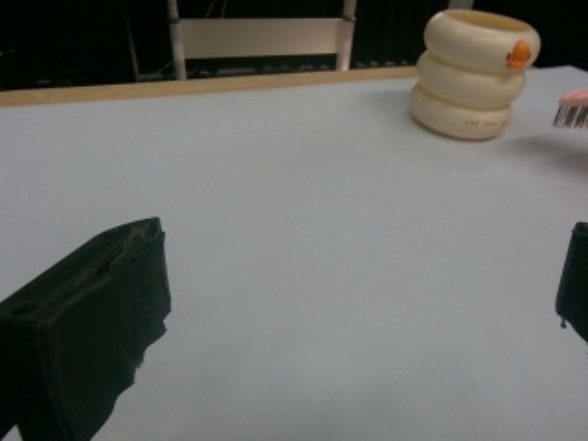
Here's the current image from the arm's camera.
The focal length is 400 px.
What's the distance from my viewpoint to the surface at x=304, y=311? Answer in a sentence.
It's 20.8 centimeters away.
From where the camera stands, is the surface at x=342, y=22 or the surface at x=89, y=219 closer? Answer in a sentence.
The surface at x=89, y=219 is closest.
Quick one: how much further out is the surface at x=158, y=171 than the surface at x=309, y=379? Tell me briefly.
12.5 centimeters behind.
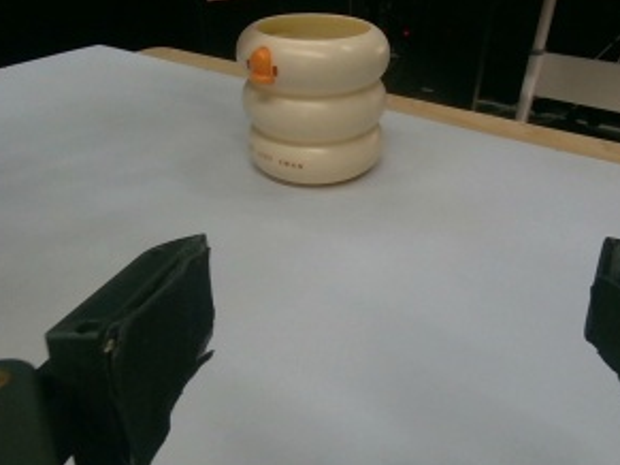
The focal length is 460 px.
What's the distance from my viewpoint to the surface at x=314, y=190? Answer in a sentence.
It's 32.7 centimeters away.
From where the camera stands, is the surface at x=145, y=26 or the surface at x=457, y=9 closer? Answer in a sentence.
The surface at x=145, y=26 is closest.
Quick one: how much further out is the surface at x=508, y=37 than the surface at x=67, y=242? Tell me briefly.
129.4 centimeters behind.
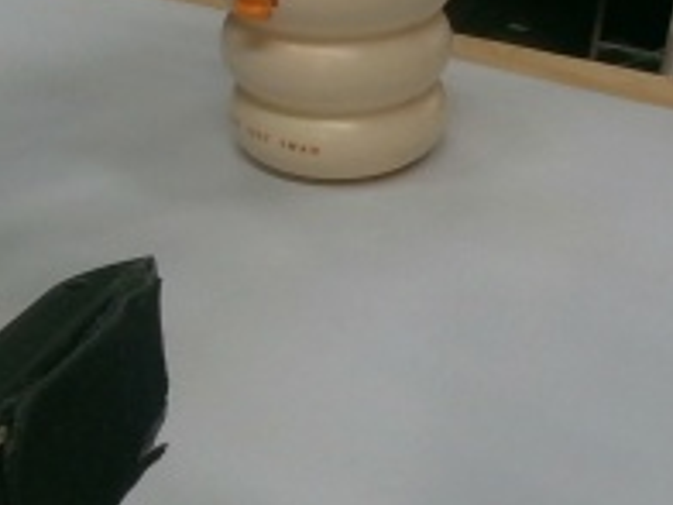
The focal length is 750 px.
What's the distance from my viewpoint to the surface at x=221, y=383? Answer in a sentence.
It's 23.5 centimeters away.
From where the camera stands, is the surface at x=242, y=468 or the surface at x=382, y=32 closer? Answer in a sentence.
The surface at x=242, y=468 is closest.
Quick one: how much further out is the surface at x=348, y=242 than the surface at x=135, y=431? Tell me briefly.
21.1 centimeters behind.
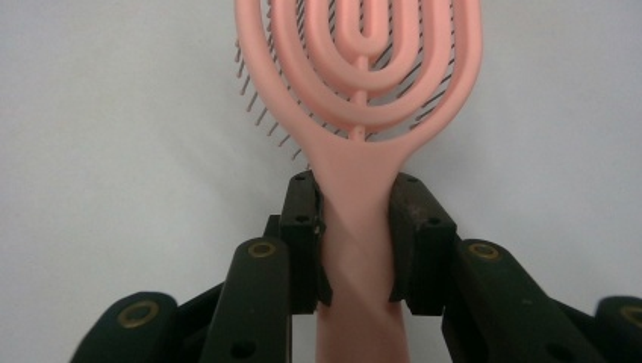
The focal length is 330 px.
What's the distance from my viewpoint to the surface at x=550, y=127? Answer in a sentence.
It's 15.6 centimeters away.
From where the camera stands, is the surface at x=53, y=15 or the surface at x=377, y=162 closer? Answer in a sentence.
The surface at x=377, y=162 is closest.
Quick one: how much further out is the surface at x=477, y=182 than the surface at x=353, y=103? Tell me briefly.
5.8 centimeters behind.
